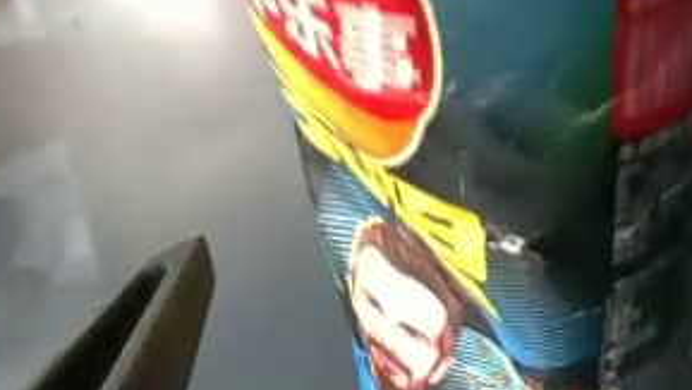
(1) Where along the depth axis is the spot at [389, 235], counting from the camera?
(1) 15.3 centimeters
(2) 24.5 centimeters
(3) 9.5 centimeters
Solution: (3) 9.5 centimeters
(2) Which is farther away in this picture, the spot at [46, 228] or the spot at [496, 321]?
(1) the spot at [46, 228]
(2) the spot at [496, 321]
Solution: (1) the spot at [46, 228]
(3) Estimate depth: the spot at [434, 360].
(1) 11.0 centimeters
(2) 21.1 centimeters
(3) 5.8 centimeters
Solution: (1) 11.0 centimeters
